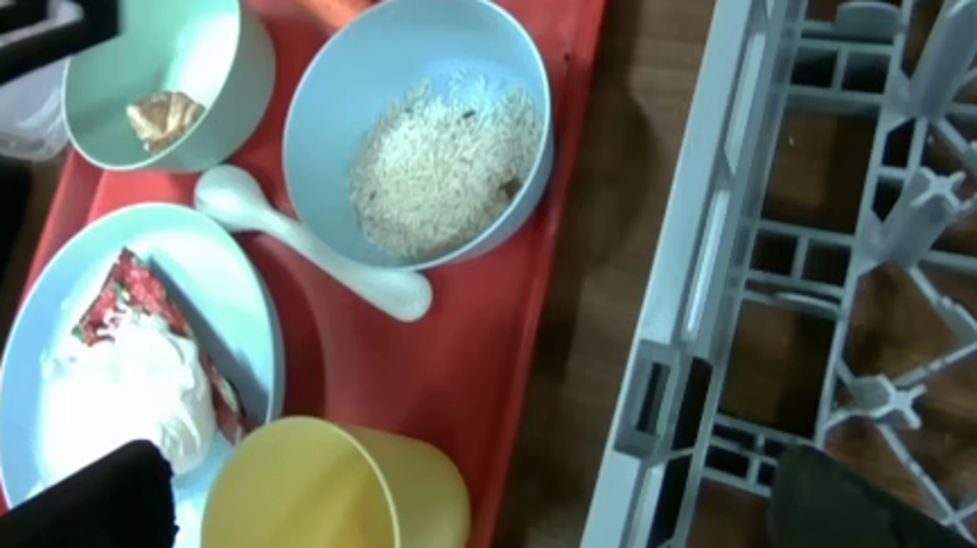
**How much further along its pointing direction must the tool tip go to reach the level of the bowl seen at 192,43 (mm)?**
Close to 345 millimeters.

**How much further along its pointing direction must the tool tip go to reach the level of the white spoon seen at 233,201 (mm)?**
Close to 263 millimeters.

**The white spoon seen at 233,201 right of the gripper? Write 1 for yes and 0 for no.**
0

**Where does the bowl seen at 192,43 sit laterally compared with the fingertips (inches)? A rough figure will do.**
For the bowl seen at 192,43: 6 inches to the left.

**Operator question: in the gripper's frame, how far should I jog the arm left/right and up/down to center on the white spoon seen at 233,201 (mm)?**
The in-plane displacement from the gripper axis to the white spoon seen at 233,201 amounts to 120 millimeters to the left and 77 millimeters down.

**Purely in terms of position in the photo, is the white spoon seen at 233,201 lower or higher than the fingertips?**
In the photo, the white spoon seen at 233,201 appears higher than the fingertips.

